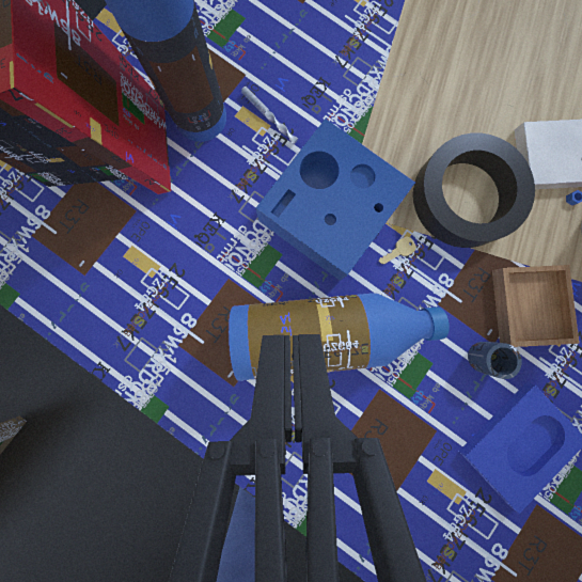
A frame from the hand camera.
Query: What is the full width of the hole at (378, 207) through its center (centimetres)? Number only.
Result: 1
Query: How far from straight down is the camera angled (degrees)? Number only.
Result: 6
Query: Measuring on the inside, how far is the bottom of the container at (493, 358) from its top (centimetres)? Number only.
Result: 2
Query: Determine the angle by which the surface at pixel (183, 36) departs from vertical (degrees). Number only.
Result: 0
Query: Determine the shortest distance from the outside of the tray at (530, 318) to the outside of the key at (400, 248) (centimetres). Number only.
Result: 9
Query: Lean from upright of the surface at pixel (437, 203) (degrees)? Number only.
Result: 90
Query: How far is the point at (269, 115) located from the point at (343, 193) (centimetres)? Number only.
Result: 13
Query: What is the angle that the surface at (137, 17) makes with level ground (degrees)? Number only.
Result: 89
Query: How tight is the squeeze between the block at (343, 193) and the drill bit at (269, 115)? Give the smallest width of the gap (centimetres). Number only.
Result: 2
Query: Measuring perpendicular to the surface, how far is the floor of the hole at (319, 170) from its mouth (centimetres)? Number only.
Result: 2
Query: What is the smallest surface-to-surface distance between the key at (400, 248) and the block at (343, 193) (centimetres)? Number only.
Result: 2
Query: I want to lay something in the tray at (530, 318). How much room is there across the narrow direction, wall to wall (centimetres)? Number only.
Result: 6
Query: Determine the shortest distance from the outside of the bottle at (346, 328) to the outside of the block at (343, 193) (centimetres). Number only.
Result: 2
